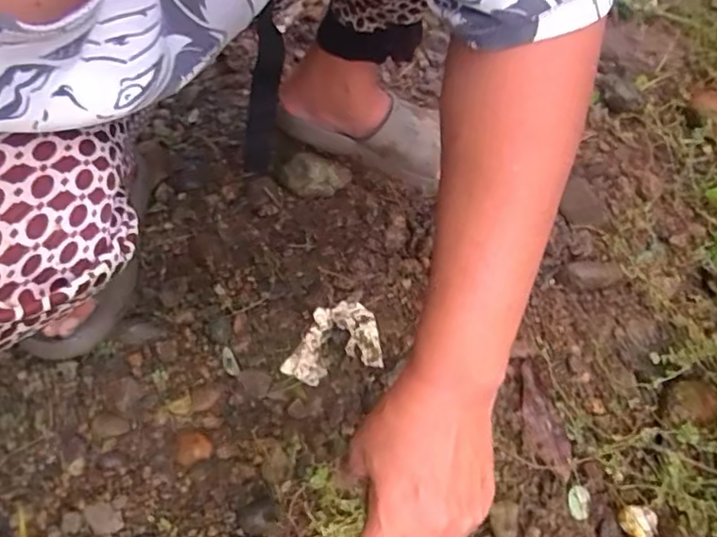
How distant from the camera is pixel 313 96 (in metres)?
0.65

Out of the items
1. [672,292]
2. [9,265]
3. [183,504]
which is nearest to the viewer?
[9,265]

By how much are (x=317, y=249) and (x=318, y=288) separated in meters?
0.04

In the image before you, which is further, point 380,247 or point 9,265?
point 380,247

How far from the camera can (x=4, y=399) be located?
0.51 m

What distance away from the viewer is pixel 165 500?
0.47 metres

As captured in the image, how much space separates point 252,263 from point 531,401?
29.0 centimetres

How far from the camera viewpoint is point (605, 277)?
600 millimetres

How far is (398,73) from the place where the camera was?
2.568ft

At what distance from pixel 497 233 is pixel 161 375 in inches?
13.62

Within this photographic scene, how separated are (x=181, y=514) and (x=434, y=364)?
0.26m

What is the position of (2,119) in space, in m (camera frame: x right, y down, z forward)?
(-0.134, -0.056, 0.218)

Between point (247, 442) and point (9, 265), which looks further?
point (247, 442)

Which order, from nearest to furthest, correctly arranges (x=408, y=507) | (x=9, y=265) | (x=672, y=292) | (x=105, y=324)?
(x=9, y=265) → (x=408, y=507) → (x=105, y=324) → (x=672, y=292)

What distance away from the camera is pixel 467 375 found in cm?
34.1

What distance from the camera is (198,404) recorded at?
51.9cm

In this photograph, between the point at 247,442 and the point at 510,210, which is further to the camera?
the point at 247,442

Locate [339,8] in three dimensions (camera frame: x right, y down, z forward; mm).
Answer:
(-17, -232, 538)

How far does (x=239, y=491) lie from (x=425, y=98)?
509 millimetres

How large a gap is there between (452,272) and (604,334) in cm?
29.3

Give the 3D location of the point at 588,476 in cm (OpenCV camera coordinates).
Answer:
(18.4, 16.6, 50.0)

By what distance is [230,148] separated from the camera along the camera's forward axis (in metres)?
0.70

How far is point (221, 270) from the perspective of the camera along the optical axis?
0.60 m
